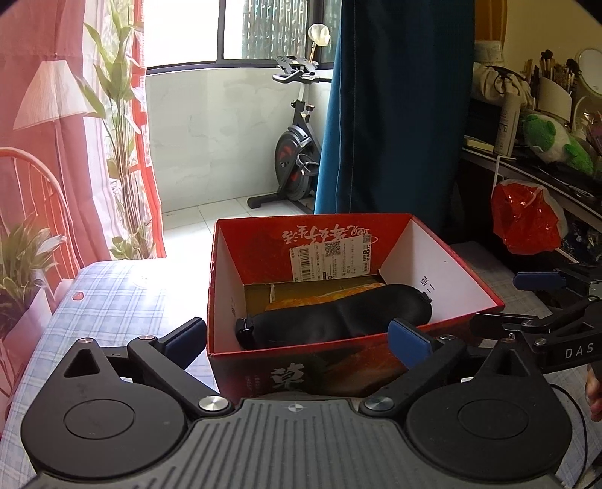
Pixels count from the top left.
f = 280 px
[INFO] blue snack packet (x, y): blue snack packet not found
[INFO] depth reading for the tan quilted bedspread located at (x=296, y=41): no tan quilted bedspread in view
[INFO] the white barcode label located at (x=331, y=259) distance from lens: 44.1cm
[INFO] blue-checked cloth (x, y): (x=112, y=297)
